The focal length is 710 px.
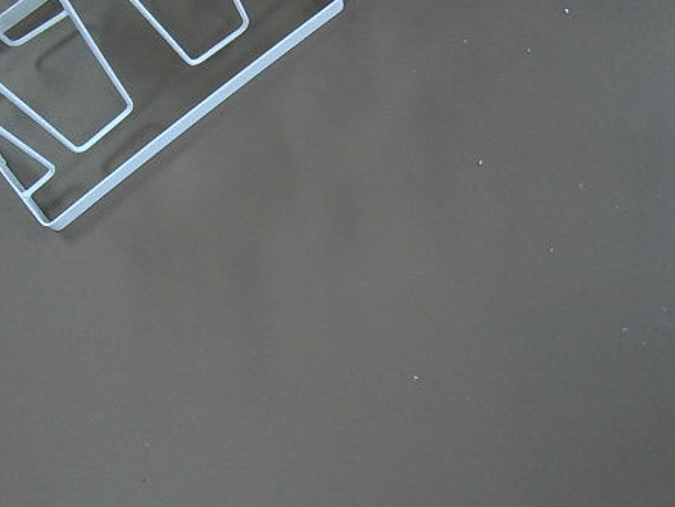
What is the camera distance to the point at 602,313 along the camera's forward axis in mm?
404

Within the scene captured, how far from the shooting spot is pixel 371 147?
428 millimetres

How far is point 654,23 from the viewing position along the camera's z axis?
0.429m

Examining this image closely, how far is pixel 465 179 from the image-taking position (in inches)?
16.57

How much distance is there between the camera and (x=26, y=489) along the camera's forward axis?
409 millimetres

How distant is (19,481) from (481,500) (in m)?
0.262

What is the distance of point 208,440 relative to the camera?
407 millimetres

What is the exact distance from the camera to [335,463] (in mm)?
401

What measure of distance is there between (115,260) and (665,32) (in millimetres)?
359

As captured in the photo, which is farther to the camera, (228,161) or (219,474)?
(228,161)

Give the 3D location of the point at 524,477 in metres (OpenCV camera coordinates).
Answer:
(0.103, 0.124, 0.393)

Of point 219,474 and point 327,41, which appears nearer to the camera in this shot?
point 219,474

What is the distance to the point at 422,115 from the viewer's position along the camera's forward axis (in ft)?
1.406

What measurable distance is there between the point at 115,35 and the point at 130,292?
16.3cm

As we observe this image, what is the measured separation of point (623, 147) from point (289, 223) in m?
0.203

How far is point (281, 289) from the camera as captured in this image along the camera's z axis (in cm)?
41.7

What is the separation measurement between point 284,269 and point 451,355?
108mm

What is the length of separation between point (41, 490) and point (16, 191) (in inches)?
7.00

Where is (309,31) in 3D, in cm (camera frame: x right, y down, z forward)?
(-1.7, -13.8, 43.9)

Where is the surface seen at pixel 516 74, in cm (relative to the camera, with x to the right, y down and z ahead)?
(10.9, -10.9, 42.9)
